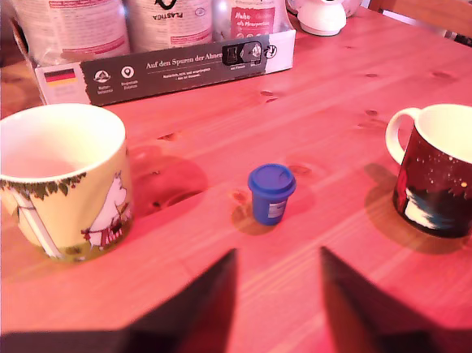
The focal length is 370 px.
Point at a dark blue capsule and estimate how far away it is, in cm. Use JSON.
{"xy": [271, 191], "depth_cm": 26.2}
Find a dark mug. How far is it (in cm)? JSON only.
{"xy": [456, 170], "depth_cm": 24.8}
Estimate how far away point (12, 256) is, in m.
0.251
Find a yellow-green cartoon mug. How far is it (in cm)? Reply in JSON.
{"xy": [61, 178], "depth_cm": 20.0}
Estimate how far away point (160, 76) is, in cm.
41.5
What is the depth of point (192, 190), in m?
0.314
